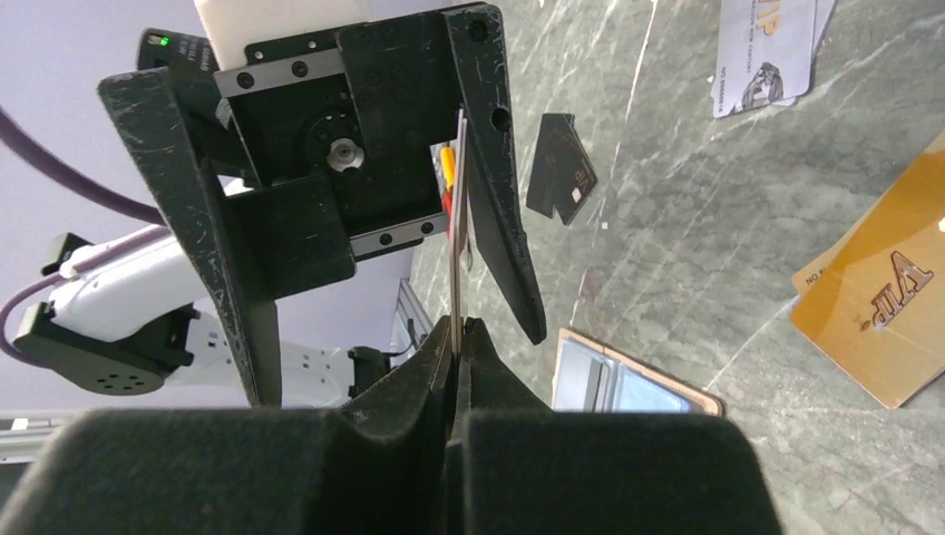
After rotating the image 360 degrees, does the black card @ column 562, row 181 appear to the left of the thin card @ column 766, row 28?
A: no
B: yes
B
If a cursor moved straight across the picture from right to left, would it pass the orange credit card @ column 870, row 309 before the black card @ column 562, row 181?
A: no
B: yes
B
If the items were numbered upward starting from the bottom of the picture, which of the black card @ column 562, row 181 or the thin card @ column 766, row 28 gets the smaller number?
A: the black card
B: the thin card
A
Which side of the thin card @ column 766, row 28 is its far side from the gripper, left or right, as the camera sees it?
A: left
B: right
B
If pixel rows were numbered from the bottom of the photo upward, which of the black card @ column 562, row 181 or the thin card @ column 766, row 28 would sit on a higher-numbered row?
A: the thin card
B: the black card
A
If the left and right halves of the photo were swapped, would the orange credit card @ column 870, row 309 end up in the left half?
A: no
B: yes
B
